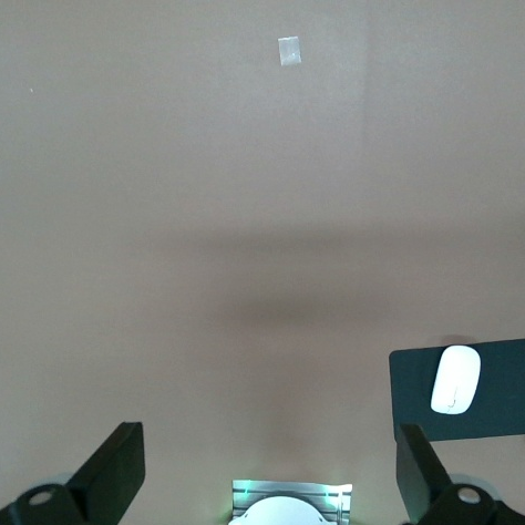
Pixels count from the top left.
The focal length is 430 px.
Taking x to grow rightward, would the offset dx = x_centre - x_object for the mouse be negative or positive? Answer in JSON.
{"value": "negative"}
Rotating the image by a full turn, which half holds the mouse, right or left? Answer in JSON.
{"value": "right"}
